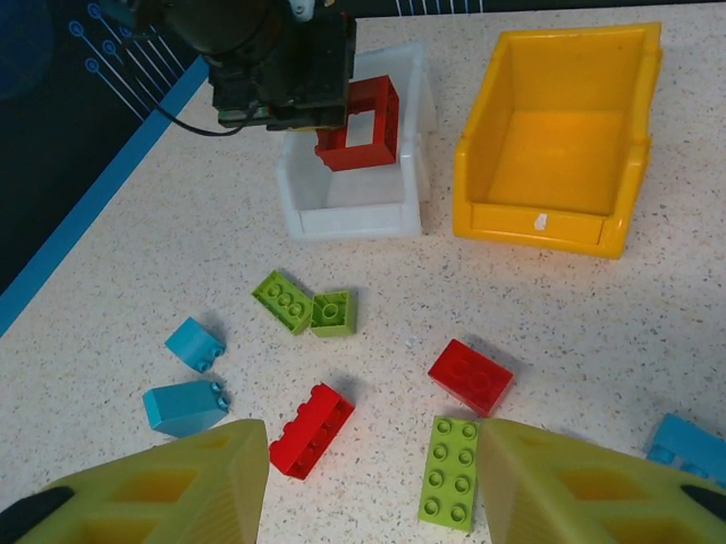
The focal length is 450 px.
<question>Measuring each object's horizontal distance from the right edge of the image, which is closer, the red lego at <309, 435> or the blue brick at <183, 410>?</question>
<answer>the red lego</answer>
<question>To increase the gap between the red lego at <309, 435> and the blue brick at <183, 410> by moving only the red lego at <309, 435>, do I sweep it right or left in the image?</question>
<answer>right</answer>
